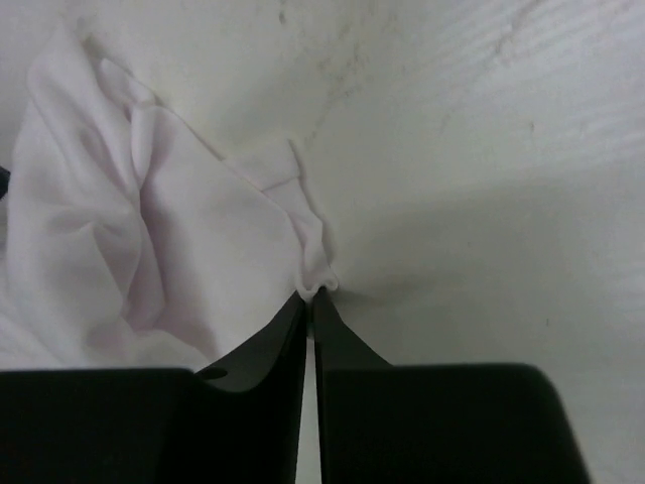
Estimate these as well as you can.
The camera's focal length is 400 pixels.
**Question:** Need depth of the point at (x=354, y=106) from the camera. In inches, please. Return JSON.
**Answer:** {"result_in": 5.0}

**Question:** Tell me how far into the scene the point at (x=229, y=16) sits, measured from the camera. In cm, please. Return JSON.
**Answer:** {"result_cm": 13.8}

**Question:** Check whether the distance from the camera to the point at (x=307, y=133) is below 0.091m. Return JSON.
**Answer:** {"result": false}

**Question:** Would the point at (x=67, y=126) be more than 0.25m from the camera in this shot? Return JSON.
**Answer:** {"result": false}

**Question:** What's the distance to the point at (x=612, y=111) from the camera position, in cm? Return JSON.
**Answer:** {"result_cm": 9.8}

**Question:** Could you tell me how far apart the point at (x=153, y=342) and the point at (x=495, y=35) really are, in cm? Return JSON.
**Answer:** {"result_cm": 16.5}

